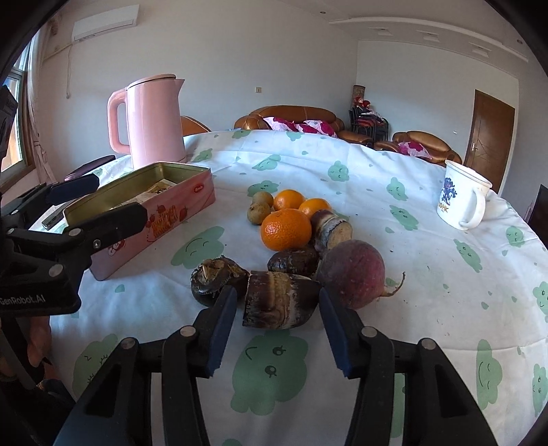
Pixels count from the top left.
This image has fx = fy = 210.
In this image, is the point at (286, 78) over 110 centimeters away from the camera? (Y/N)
Y.

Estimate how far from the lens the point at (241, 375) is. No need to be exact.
Depth: 11 centimeters.

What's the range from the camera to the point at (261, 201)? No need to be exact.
It's about 25 centimeters away.

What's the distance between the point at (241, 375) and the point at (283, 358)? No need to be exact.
About 3 centimeters, straight-line.

